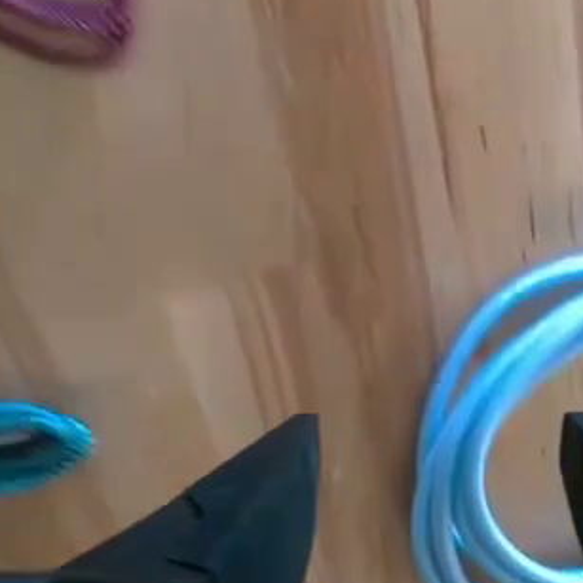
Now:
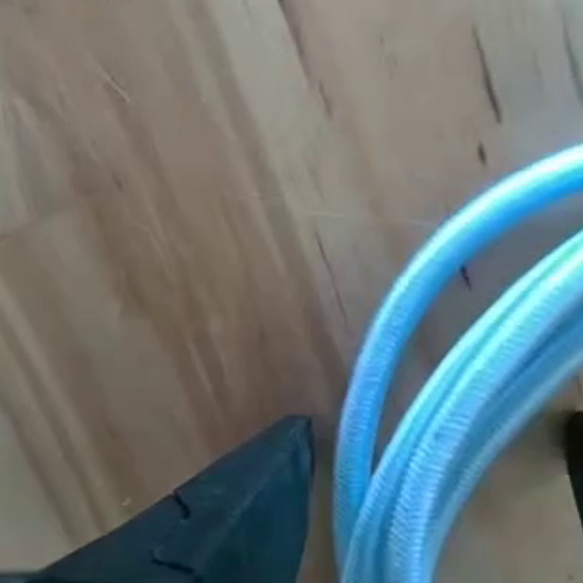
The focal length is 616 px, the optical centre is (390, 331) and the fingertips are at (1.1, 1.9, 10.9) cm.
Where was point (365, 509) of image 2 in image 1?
[442, 434]
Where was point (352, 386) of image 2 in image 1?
[443, 370]
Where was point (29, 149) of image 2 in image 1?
[301, 227]
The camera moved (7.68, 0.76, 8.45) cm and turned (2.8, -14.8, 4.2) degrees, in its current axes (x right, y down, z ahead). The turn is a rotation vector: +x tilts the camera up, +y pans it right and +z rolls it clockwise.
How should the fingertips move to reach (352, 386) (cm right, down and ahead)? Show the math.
Match in image 1: (443, 370)
Lens distortion: small
Corrected for the turn = (443, 370) rotated by (-2.8, 14.8, -4.2) degrees = (615, 393)
Shift in x = 615 - 352 = 263 px
Pixels from centre = 615 - 390 = 225 px
Depth = (focal length · move right - pixels from centre · move ahead) / shift = (616 · 7.68 - 225 · 8.45) / 263 = (4730.88 - 1901.25) / 263 = 2829.63 / 263 = 10.8 cm
Right of the camera = (x - centre x) · depth / focal length = (352 - 390) · 10.8 / 616 = -0.7 cm
Down from the camera = (y - centre y) · depth / focal length = (386 - 331) · 10.8 / 616 = 1.0 cm
Offset = (right, down, depth) - fingertips = (-0.7, 1.0, 10.8) - (1.1, 1.9, 10.9) = (-1.8, -0.9, -0.1) cm
Would closing now pinch that exact spot? yes
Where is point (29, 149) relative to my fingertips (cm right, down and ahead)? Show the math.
Match in image 1: (301, 227)
Lens distortion: small
Corrected for the turn = (301, 227) rotated by (-2.8, 14.8, -4.2) degrees = (455, 259)
Shift in x = 455 - 29 = 426 px
Pixels from centre = 455 - 390 = 65 px
Depth = (focal length · move right - pixels from centre · move ahead) / shift = (616 · 7.68 - 65 · 8.45) / 426 = (4730.88 - 549.25) / 426 = 4181.63 / 426 = 9.8 cm
Right of the camera = (x - centre x) · depth / focal length = (29 - 390) · 9.8 / 616 = -5.7 cm
Down from the camera = (y - centre y) · depth / focal length = (149 - 331) · 9.8 / 616 = -2.9 cm
Offset = (right, down, depth) - fingertips = (-5.7, -2.9, 9.8) - (1.1, 1.9, 10.9) = (-6.8, -4.8, -1.1) cm
Would closing now pinch that exact spot? no
